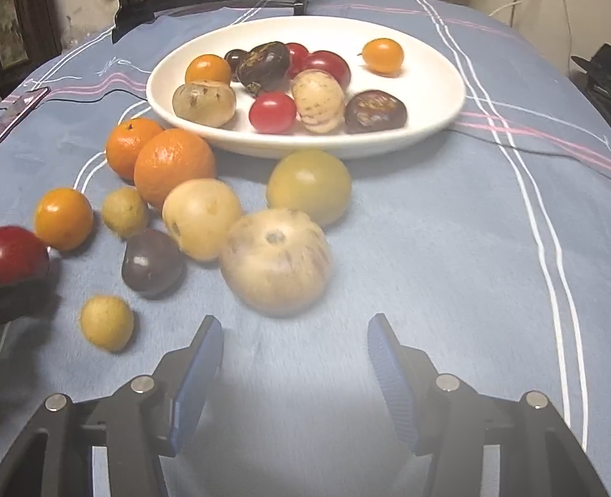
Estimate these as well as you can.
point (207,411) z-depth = 110 mm.
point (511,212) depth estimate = 164 mm.
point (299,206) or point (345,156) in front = Point (299,206).
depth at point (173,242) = 138 mm.
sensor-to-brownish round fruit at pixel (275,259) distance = 117 mm.
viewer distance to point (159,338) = 127 mm.
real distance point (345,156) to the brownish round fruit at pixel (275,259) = 81 mm.
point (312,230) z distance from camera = 127 mm.
